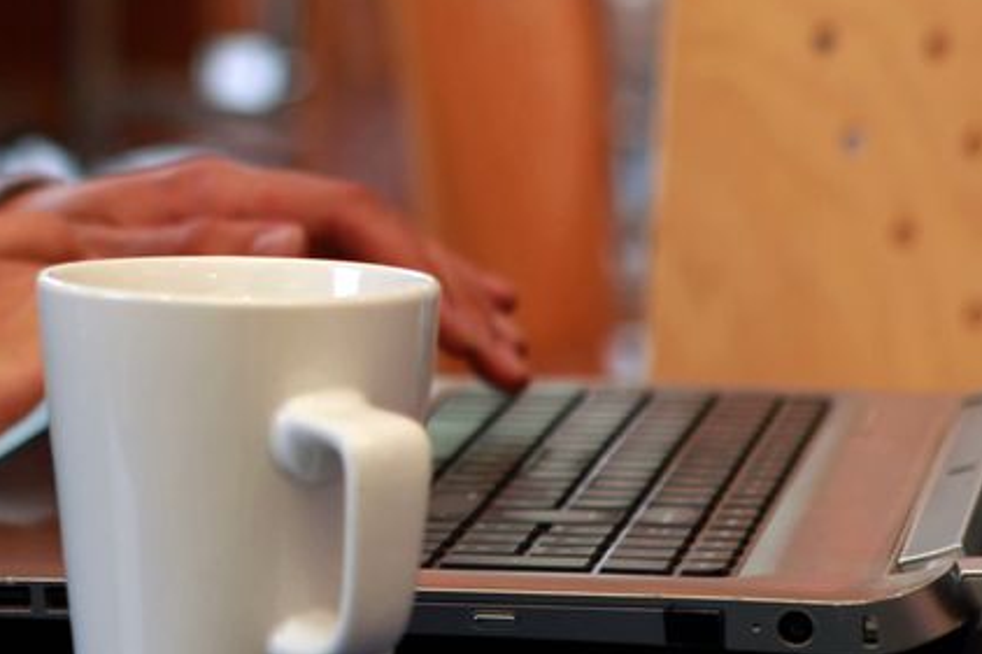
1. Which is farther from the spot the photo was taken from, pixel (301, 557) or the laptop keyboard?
the laptop keyboard
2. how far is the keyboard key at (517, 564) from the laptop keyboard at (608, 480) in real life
0.12 metres
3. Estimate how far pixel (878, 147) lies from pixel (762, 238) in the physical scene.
0.06 metres
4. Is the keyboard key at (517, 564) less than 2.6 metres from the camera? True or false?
true
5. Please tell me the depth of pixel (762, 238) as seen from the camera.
1.91 metres
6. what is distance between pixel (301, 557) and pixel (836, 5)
0.95 metres
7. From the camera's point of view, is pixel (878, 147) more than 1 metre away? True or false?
true
